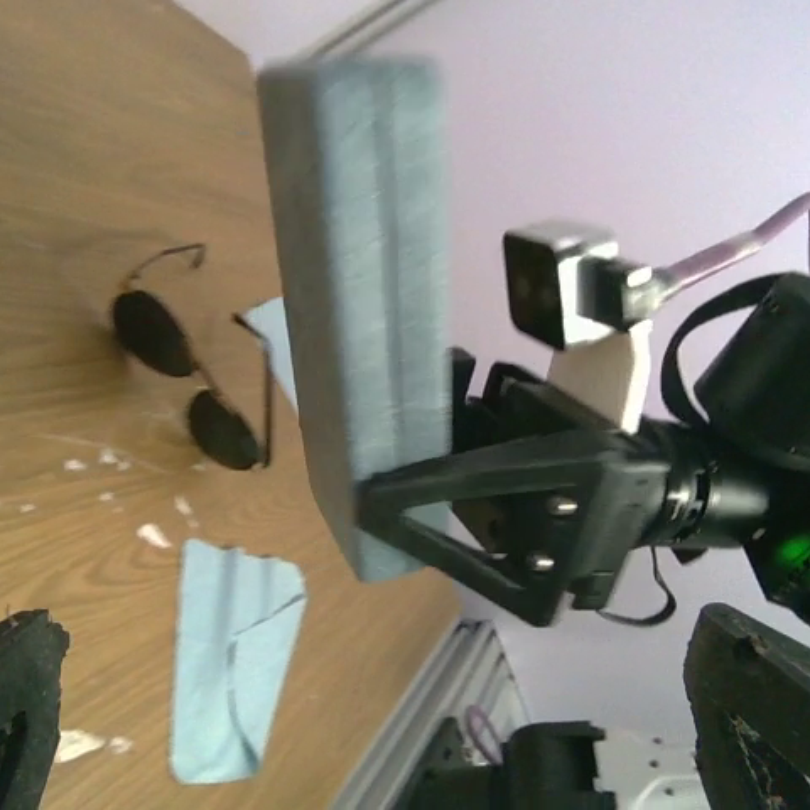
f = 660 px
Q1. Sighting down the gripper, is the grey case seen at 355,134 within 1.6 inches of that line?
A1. No.

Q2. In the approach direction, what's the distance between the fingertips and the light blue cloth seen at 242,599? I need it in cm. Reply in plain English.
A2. The light blue cloth seen at 242,599 lies ahead of the gripper tips, along the gripper axis, by 26.5 centimeters.

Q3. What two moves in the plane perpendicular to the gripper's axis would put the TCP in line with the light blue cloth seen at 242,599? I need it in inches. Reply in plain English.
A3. Aligning the claw with the light blue cloth seen at 242,599 in the gripper's own frame takes 3.3 inches to the left and 8.8 inches down.

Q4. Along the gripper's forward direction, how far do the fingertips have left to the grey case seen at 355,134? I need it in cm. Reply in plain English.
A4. Ignoring sideways offset, the grey case seen at 355,134 is ahead of the fingertips along the gripper's pointing direction by 9.5 centimeters.

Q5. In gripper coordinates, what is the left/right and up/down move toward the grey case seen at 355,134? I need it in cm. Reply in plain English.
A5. To line the gripper up with the grey case seen at 355,134 in its own frame, it should move 0.4 centimeters to the left and 6.4 centimeters up.

